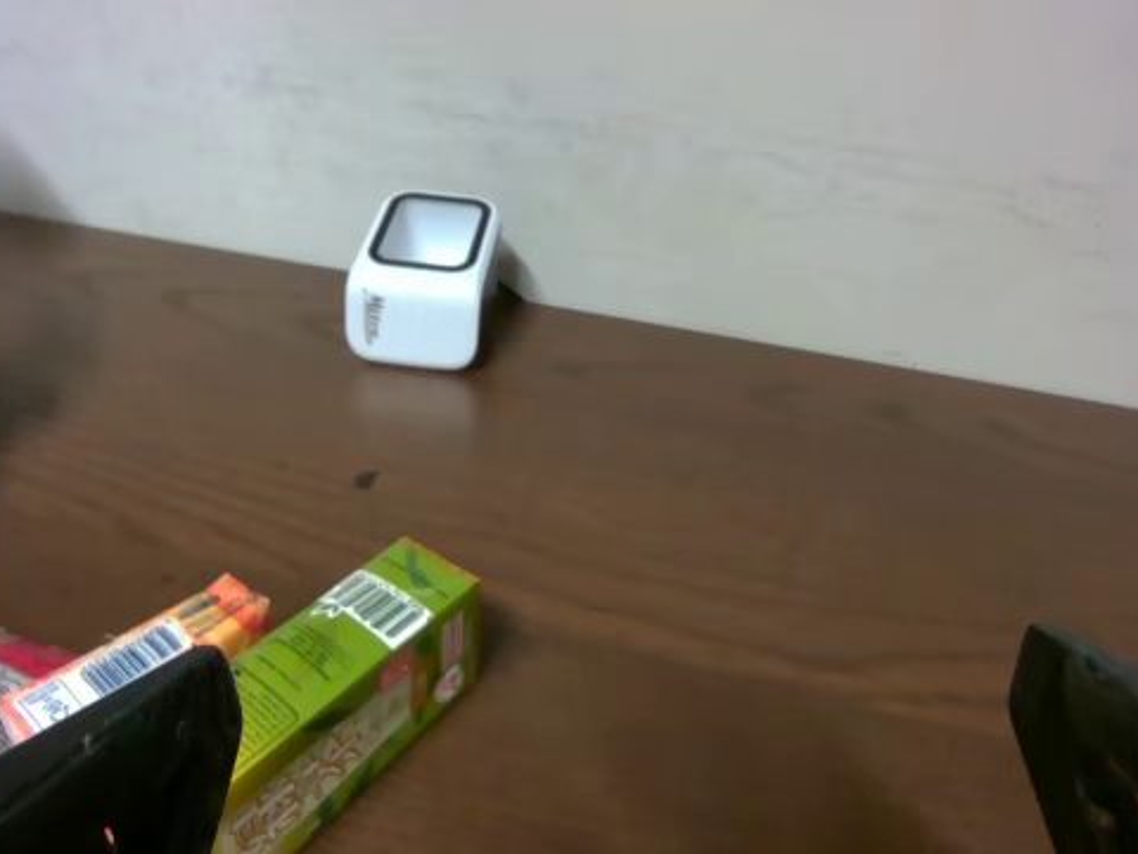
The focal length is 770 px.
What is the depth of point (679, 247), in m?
0.56
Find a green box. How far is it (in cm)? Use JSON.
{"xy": [356, 674], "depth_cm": 22.1}
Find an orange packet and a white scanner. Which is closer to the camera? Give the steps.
Orange packet: pixel (219, 617), depth ≈ 24.1 cm
White scanner: pixel (423, 269), depth ≈ 48.4 cm
Compare the depths: 24.1 < 48.4
Closer to the camera: orange packet
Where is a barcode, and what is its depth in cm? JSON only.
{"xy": [103, 667], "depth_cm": 22.0}
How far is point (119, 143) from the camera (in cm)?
62.7
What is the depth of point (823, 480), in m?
0.44
